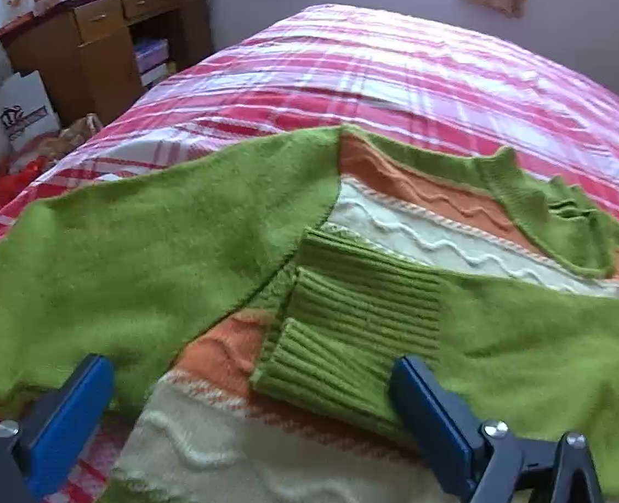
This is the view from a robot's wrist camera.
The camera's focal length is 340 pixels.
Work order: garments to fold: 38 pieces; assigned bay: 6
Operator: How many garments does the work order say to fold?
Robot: The work order says to fold 38 pieces.
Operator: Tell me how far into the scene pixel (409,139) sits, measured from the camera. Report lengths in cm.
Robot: approximately 24.2 cm
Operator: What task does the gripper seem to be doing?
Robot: Folding a sweater
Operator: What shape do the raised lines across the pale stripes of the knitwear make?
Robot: Wavy lines
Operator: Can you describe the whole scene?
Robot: A green, orange and cream knitted sweater lies on a bed with a red, pink and white plaid cover, with one sleeve laid across its front. Two dark gripper fingers with blue parts reach in from the bottom of the view. Brown wooden furniture and some bags are in the background at the left.
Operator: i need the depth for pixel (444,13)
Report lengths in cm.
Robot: approximately 144.5 cm
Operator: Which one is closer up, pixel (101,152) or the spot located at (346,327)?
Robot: the spot located at (346,327)
